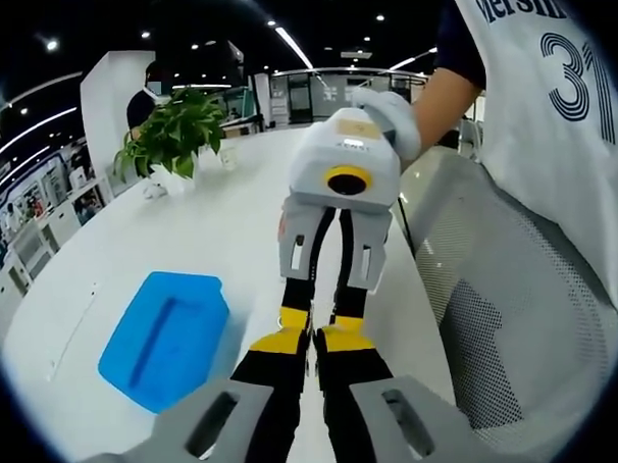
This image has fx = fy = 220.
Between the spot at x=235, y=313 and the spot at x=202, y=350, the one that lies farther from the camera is the spot at x=235, y=313.
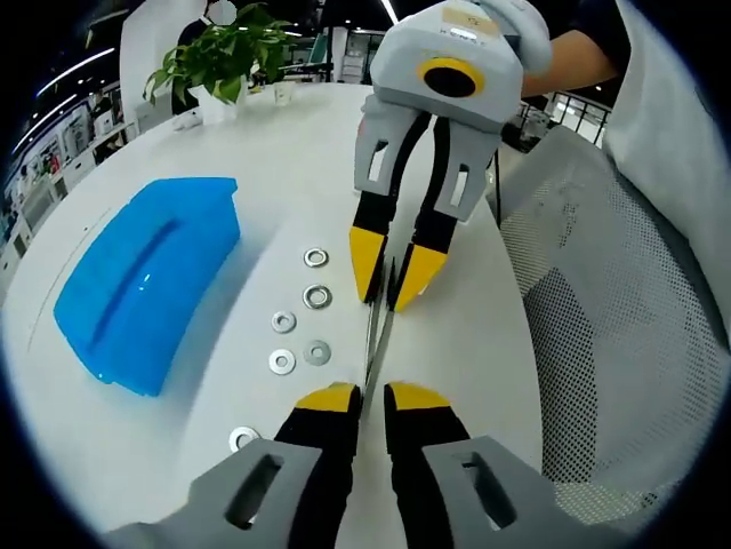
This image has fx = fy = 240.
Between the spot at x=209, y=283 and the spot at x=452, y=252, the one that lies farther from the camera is the spot at x=452, y=252.
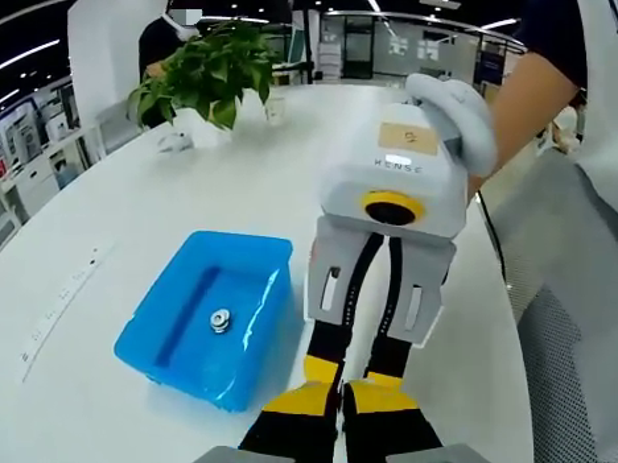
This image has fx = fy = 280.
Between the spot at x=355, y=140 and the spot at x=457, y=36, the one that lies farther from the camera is the spot at x=457, y=36.
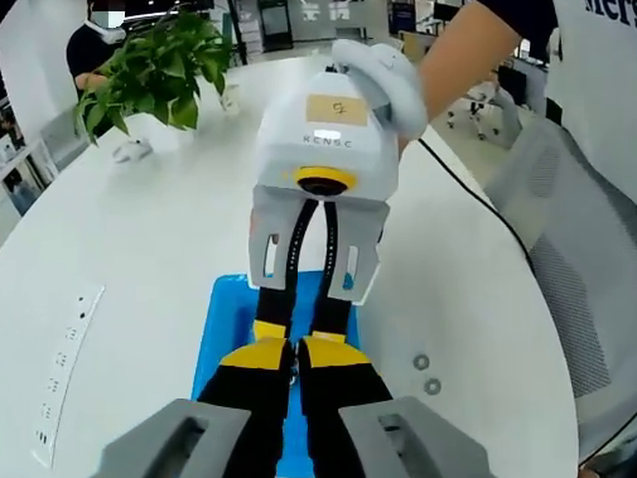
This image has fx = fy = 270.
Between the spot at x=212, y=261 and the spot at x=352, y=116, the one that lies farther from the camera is the spot at x=212, y=261.
